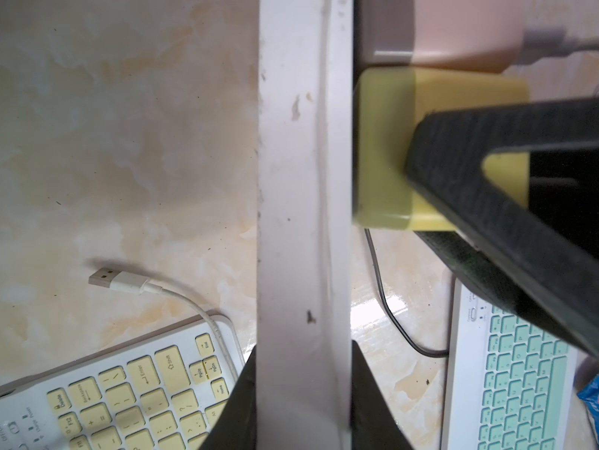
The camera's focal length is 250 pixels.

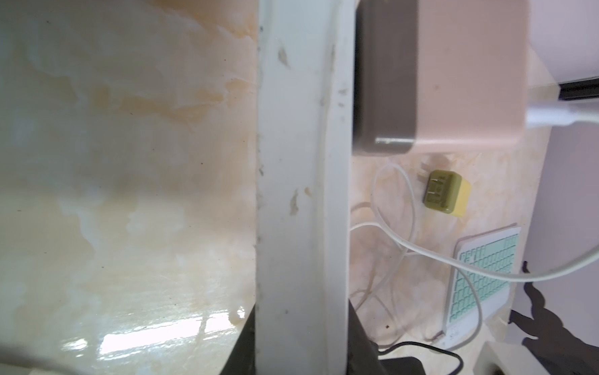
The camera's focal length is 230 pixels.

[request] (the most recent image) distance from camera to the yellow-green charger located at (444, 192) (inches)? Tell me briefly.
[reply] 9.4 in or so.
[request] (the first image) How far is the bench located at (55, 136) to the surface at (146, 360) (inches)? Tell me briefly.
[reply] roughly 5.5 in
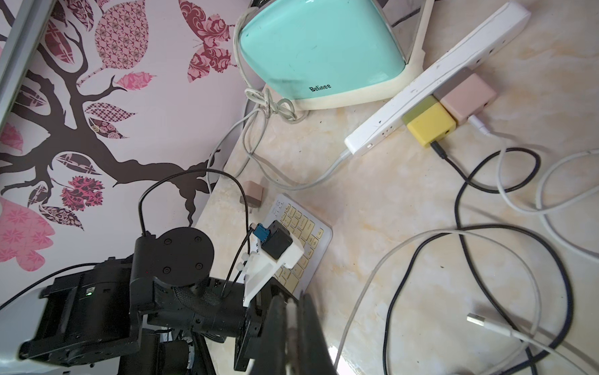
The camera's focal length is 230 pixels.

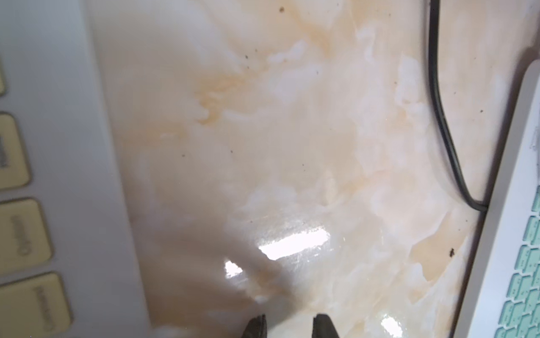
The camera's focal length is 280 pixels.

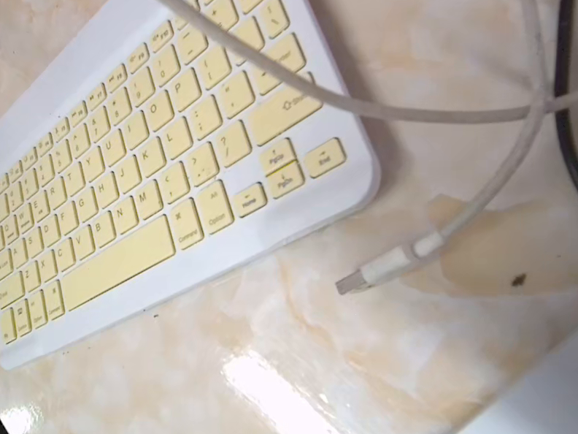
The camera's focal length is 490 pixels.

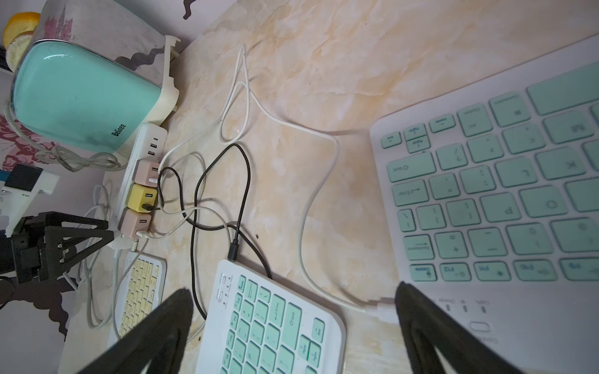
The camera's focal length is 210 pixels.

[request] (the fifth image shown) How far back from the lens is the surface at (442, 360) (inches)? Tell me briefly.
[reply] It's 7.0 in away.
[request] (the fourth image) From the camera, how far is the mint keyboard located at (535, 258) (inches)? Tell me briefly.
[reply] Estimated at 6.6 in.
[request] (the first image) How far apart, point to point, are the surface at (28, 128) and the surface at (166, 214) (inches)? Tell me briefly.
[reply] Just about 3.3 in.
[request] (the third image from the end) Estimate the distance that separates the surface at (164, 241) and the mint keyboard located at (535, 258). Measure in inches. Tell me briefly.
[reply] The distance is about 8.5 in.
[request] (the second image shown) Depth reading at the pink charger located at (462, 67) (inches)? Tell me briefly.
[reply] Approximately 2.4 in.
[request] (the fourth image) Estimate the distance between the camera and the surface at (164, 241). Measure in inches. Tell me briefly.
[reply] It's 3.1 in away.
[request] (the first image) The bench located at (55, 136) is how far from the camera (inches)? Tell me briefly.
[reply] Somewhere near 5.6 in.
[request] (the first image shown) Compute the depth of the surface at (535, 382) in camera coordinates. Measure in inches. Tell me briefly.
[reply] It's about 9.7 in away.
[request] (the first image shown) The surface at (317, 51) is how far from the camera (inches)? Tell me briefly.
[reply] Close to 2.4 in.
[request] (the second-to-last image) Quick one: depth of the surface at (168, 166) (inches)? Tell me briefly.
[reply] Somewhere near 8.9 in.
